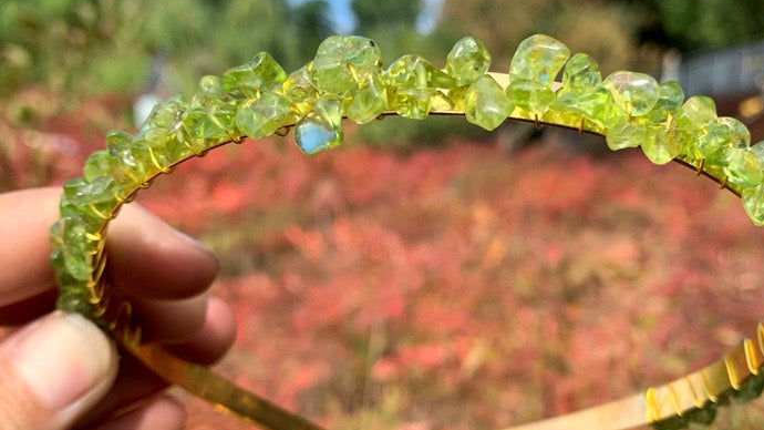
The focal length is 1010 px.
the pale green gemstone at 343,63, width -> 1.2 cm.
